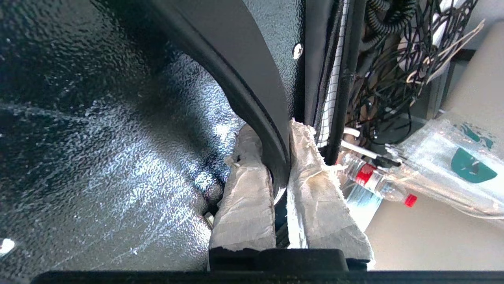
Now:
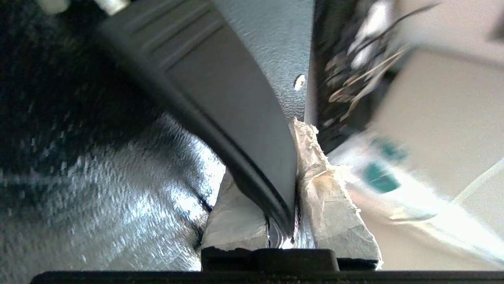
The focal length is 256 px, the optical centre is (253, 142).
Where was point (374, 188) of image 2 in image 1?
[463, 177]
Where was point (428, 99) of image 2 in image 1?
out of view
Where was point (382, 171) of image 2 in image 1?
[472, 159]
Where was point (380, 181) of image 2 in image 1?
[471, 170]
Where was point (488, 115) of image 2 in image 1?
out of view
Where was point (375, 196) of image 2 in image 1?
[463, 187]
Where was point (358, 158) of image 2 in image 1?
[441, 144]
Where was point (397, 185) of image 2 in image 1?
[493, 175]
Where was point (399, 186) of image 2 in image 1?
[494, 176]
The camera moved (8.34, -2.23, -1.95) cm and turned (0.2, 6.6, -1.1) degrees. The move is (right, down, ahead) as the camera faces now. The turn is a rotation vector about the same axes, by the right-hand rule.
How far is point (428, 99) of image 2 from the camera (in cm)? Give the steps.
Match in image 1: out of view, so can't triangulate
Depth: about 72.1 cm
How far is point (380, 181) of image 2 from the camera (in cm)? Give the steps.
Match in image 1: (471, 170)
Lens distortion: small
With the camera's turn undone = (471, 170) rotated by (-0.2, -6.6, 1.1) degrees = (424, 172)
Shift in x = 424 - 380 = 44 px
Pixels from centre = 424 - 253 = 171 px
Depth = (focal length * move right - pixels from centre * move ahead) / shift = (256 * 8.34 - 171 * (-1.95)) / 44 = (2135.04 - (-333.45)) / 44 = 2468.49 / 44 = 56.1 cm
